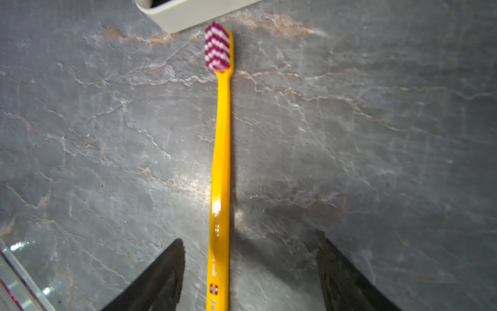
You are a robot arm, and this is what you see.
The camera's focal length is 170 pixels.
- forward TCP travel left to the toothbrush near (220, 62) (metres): 0.042
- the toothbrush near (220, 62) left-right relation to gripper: left
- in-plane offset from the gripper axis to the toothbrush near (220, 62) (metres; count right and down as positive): -0.017, -0.086
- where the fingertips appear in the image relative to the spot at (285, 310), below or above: above
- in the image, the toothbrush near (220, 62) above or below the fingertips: above
